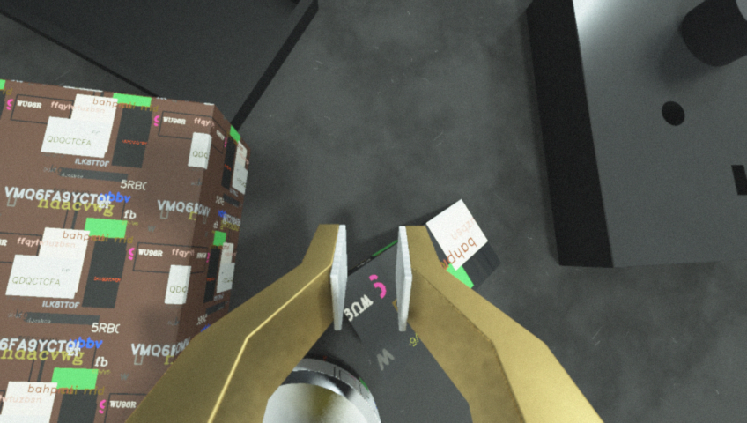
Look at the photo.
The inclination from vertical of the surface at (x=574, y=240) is 0 degrees.
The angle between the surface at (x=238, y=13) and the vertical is 90 degrees.
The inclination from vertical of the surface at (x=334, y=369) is 0 degrees.
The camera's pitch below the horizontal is 79 degrees.
